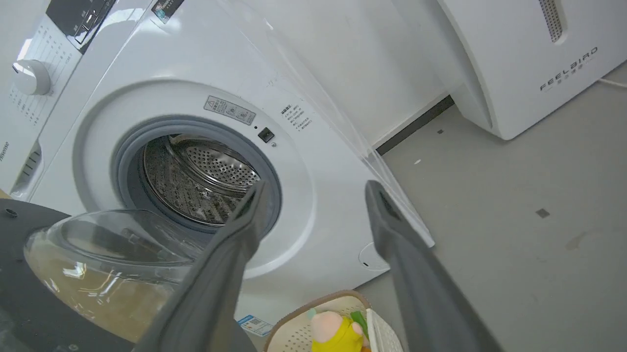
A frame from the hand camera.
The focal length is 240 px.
I'm trying to figure out how much farther back the spot at pixel (430,157) is than the spot at pixel (255,124). Any idea in inches?
Just about 15.4 inches.

Camera distance of the spot at pixel (249,86) in inches?
14.6 inches or so.

Please tell me the depth of the spot at pixel (52,64) as seen from the camera. Report lengths in inches.
The camera is 13.7 inches from the spot at pixel (52,64).

Estimate the distance between the camera and the spot at pixel (434,83). Report lengths in inches.
Looks like 34.0 inches.

Which is closer to where the photo was taken from, the spot at pixel (169,90) or the spot at pixel (226,273)?
Looks like the spot at pixel (226,273).

